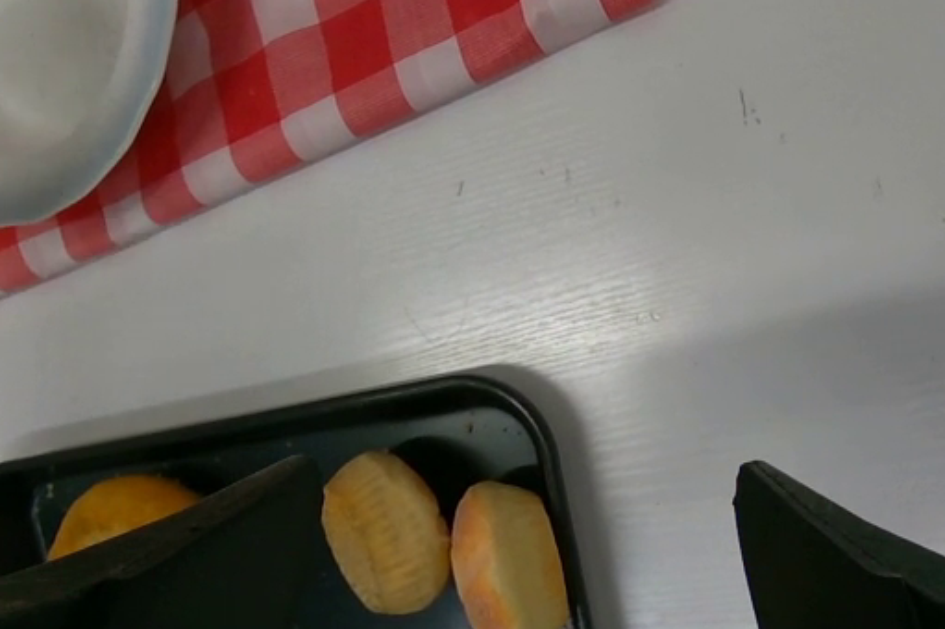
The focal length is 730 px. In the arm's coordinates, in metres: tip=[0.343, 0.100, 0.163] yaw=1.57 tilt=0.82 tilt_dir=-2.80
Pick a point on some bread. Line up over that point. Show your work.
Bread: at (509, 578)
Spot straight below the gripper: (667, 392)
Gap right in the picture: about -0.045 m
Gap up in the picture: about -0.063 m
Picture right, in the arm's axes = (cos(yaw), sin(yaw)) = (cos(1.57), sin(1.57)) = (0.001, 1.000)
Picture up, in the arm's axes = (-sin(yaw), cos(yaw)) = (-1.000, 0.001)
Move = gap right * picture right + gap up * picture up = -0.045 * (0.001, 1.000) + (-0.063) * (-1.000, 0.001) = (0.063, -0.045) m
New position = tip + move = (0.343, 0.100) + (0.063, -0.045) = (0.406, 0.055) m
Length of the move = sqrt(0.063^2 + (-0.045)^2) = 0.077 m
Lined up already (within 0.02 m)? 0.077 >= 0.02, so no
